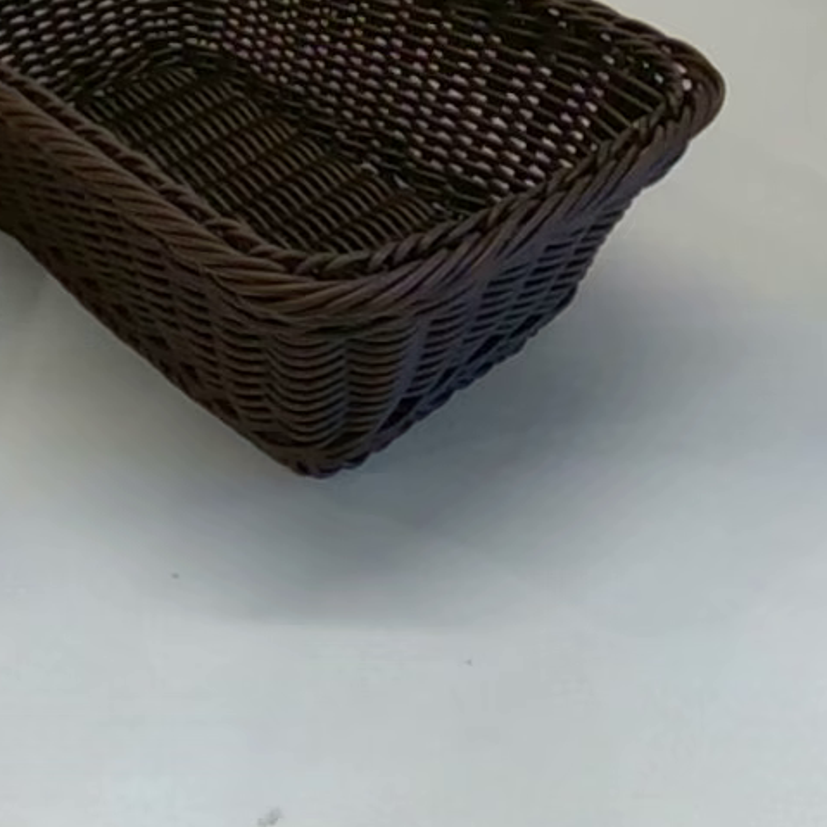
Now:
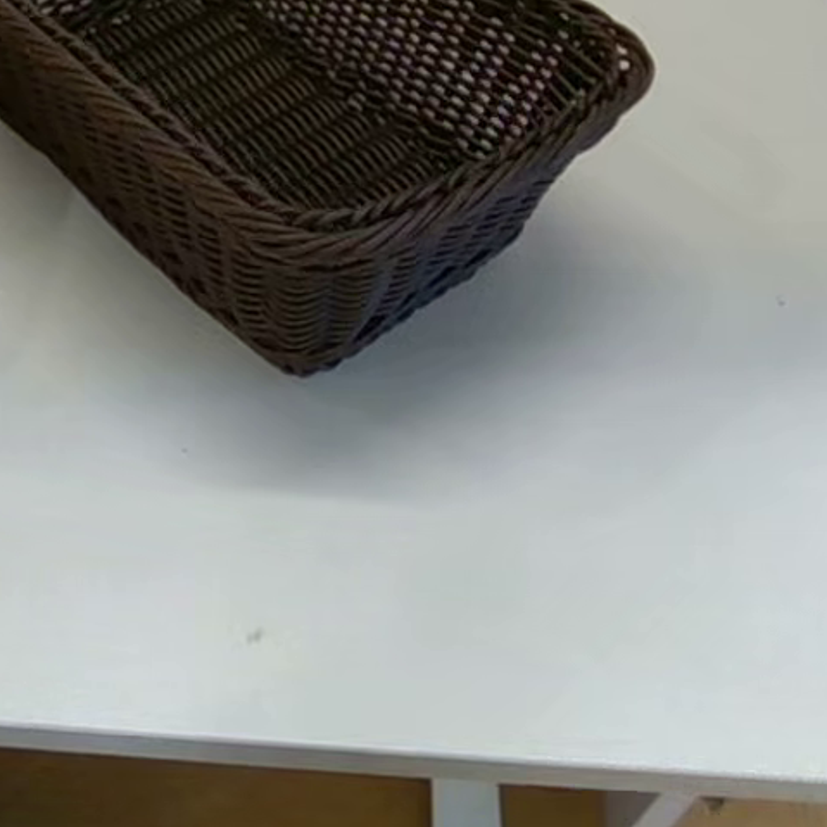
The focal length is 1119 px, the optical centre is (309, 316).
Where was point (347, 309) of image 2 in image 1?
[371, 387]
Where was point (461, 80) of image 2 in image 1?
[492, 126]
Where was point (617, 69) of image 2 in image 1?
[679, 90]
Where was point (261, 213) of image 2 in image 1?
[255, 262]
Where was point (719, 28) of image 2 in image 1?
[773, 73]
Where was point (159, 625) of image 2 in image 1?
[140, 812]
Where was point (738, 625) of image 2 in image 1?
out of view
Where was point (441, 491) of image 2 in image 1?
[502, 614]
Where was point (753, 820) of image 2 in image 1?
out of view
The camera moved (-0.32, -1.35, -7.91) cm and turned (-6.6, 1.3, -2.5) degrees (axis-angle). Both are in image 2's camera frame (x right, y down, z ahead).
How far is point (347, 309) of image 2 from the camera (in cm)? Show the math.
In image 1: (371, 387)
Lens distortion: small
With the camera's turn undone = (371, 387) rotated by (6.6, -1.3, 2.5) degrees = (345, 260)
Parallax in y = 260 - 309 = -49 px
Pixels from centre = 260 - 316 = -56 px
Depth = (focal length · move down - pixels from centre · move ahead) / parallax = (1119 · (-1.35) - (-56) · (-7.91)) / (-49) = (-1510.65 - 442.96) / (-49) = -1953.61 / (-49) = 39.9 cm
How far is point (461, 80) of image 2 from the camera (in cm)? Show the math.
In image 1: (492, 126)
Lens distortion: small
With the camera's turn undone = (492, 126) rotated by (6.6, -1.3, 2.5) degrees = (482, -1)
Parallax in y = -1 - 80 = -81 px
Pixels from centre = -1 - 316 = -317 px
Depth = (focal length · move down - pixels from centre · move ahead) / parallax = (1119 · (-1.35) - (-317) · (-7.91)) / (-81) = (-1510.65 - 2507.47) / (-81) = -4018.12 / (-81) = 49.6 cm
